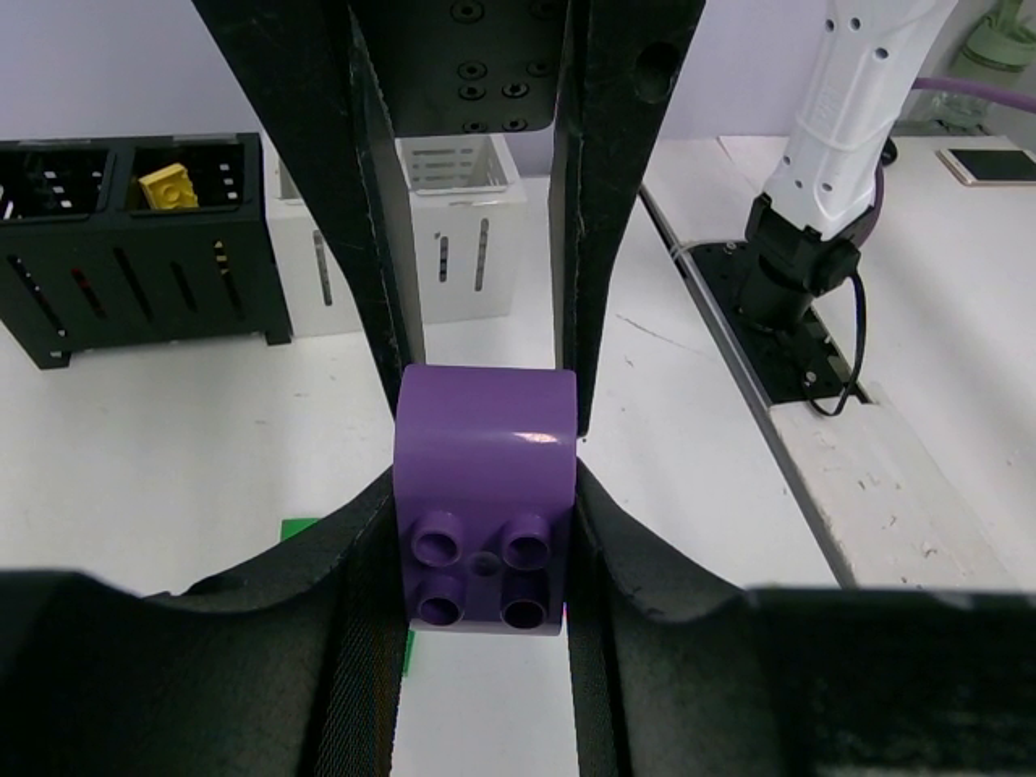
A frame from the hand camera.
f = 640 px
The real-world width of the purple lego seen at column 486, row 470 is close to 32 millimetres.
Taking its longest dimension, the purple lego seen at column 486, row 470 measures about 52 millimetres.
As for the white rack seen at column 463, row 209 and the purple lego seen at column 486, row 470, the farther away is the white rack.
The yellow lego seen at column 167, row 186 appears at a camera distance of 463 millimetres.
